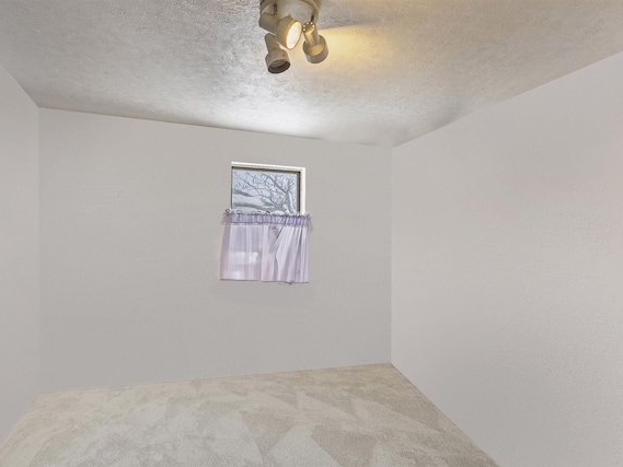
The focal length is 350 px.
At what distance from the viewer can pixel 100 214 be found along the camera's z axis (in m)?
2.72

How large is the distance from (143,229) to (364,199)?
79.4 inches

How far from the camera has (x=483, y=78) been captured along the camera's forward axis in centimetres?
201

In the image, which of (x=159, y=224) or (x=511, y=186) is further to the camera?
(x=159, y=224)

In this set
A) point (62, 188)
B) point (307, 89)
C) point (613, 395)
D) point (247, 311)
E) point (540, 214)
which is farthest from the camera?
point (247, 311)

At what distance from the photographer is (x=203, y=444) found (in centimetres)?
206

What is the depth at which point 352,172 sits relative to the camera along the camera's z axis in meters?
3.45

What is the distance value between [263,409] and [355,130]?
2309 mm

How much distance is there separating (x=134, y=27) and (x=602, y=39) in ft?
6.81

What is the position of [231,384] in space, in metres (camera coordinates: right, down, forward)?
(-0.66, 1.25, 2.90)

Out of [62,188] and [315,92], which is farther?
[62,188]

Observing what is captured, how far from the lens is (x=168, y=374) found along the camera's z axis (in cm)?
288

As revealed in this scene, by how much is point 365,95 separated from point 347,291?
1862 mm

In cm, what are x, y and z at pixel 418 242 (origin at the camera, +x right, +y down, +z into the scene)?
(89, 7, 295)

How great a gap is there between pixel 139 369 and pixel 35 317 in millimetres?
839

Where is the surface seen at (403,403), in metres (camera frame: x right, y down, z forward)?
(0.69, 1.27, 2.64)

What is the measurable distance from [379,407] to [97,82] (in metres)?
2.86

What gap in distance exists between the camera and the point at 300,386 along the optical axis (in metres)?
2.89

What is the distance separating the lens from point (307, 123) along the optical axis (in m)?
2.83

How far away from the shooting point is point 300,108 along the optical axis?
2516 millimetres

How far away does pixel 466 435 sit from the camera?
2.24m

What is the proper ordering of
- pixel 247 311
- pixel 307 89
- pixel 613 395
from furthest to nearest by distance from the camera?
pixel 247 311 → pixel 307 89 → pixel 613 395

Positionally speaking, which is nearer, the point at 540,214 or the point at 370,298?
the point at 540,214
